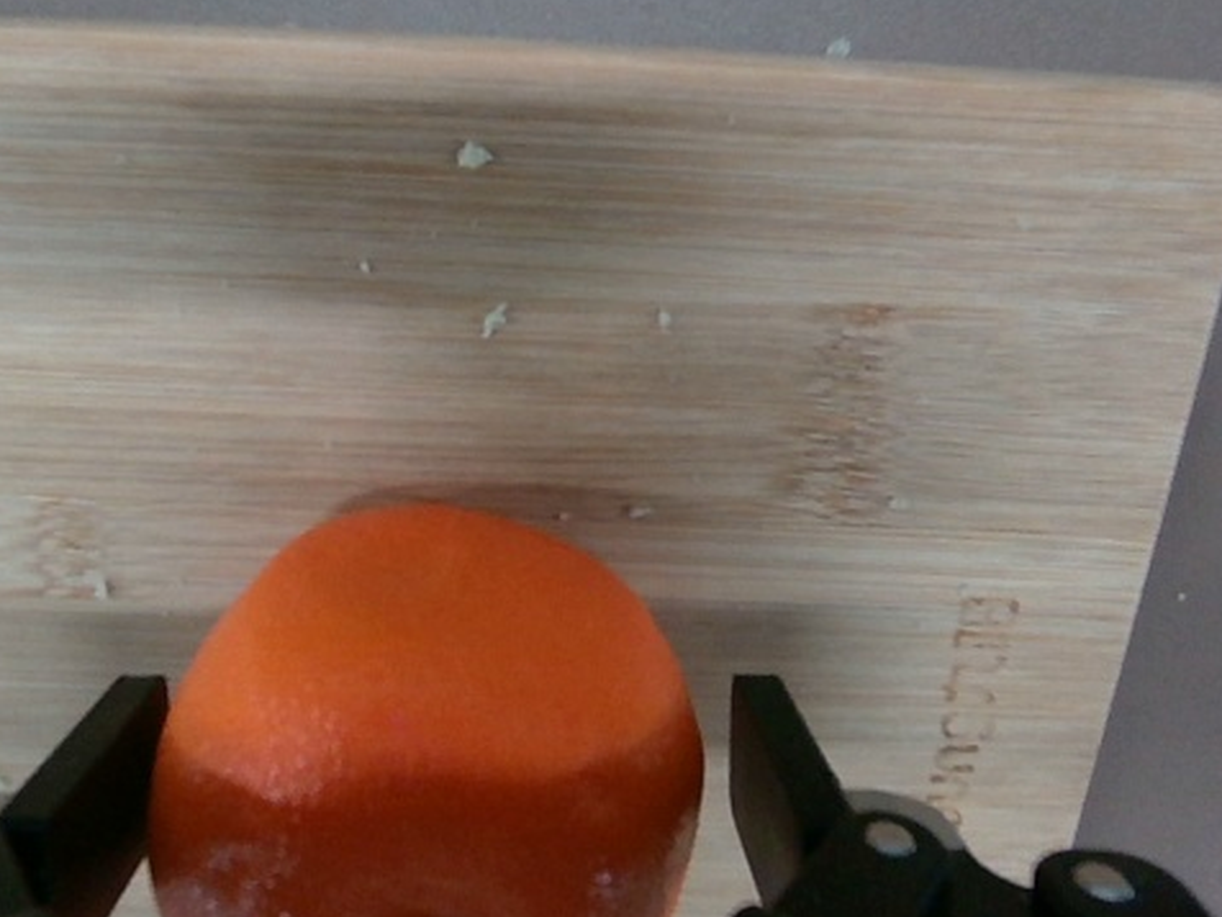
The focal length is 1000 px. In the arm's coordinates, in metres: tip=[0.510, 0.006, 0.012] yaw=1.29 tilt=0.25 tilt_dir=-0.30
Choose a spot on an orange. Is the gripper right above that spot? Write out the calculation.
Orange: at (427, 723)
Going straight down, the gripper lands at: (452, 684)
Offset right in the picture ≈ 0.001 m
Offset up in the picture ≈ 0.032 m, after correcting for the viewing angle (in raw pixels, the point is below the landing spot)
Picture right, in the arm's axes = (cos(yaw), sin(yaw)) = (cos(1.29), sin(1.29)) = (0.277, 0.961)
Picture up, in the arm's axes = (-sin(yaw), cos(yaw)) = (-0.961, 0.277)
Move = offset right × picture right + offset up × picture up = 0.001 × (0.277, 0.961) + 0.032 × (-0.961, 0.277) = (-0.030, 0.010) m
Goal = tip + move = (0.510, 0.006) + (-0.030, 0.010) = (0.480, 0.016) m
Distance to move = √((-0.030)² + 0.010²) = 0.032 m
Lined up (within 0.02 m)? 0.032 ≥ 0.02, so no
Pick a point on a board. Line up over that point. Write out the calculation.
Board: at (455, 265)
Going straight down, the gripper lands at: (452, 684)
Offset right in the picture ≈ 0.004 m
Offset up in the picture ≈ 0.073 m
Picture right, in the arm's axes = (cos(yaw), sin(yaw)) = (cos(1.29), sin(1.29)) = (0.277, 0.961)
Picture up, in the arm's axes = (-sin(yaw), cos(yaw)) = (-0.961, 0.277)
Move = offset right × picture right + offset up × picture up = 0.004 × (0.277, 0.961) + 0.073 × (-0.961, 0.277) = (-0.069, 0.024) m
Goal = tip + move = (0.510, 0.006) + (-0.069, 0.024) = (0.441, 0.030) m
Distance to move = √((-0.069)² + 0.024²) = 0.073 m
Lined up before the move (within 0.02 m)? 0.073 ≥ 0.02, so no
